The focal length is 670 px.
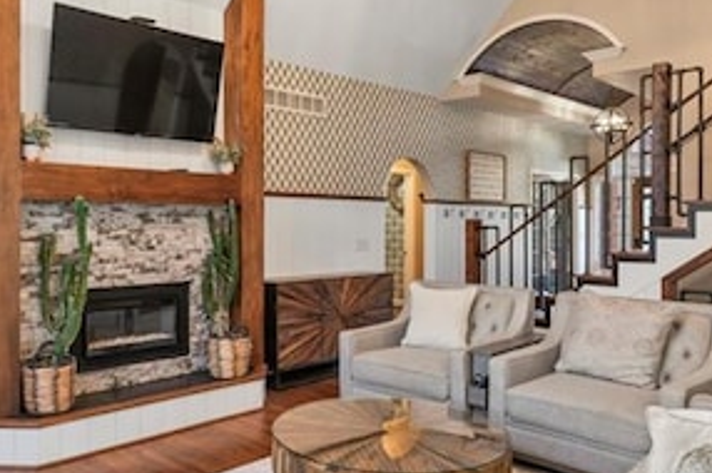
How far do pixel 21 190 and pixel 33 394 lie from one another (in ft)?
3.87

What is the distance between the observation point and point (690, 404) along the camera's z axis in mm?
3230

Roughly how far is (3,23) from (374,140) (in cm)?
392

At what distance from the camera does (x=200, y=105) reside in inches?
190

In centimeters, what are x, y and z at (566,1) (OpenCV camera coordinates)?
(198, -227, 663)

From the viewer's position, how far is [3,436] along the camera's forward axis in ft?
11.7

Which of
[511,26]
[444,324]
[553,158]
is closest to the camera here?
[444,324]

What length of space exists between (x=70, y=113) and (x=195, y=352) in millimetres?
1951

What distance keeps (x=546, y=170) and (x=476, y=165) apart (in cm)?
248

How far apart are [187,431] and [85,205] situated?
160cm

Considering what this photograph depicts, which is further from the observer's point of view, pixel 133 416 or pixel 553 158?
pixel 553 158

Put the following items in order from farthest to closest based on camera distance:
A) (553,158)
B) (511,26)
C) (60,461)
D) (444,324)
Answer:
(553,158) → (511,26) → (444,324) → (60,461)

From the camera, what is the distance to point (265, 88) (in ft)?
18.7

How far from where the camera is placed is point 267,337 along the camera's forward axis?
17.6ft

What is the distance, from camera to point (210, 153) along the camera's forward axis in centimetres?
492

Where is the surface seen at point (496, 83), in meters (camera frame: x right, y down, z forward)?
(1.58, -1.78, 7.90)

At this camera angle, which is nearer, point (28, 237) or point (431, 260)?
point (28, 237)

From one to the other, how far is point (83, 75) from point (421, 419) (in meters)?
2.96

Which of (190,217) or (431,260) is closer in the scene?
(190,217)

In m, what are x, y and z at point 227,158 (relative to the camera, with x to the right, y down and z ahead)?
(-0.97, -0.58, 4.87)

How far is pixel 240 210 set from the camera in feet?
16.4

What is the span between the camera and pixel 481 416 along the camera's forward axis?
4.44 m

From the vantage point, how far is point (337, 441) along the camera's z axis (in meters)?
2.82
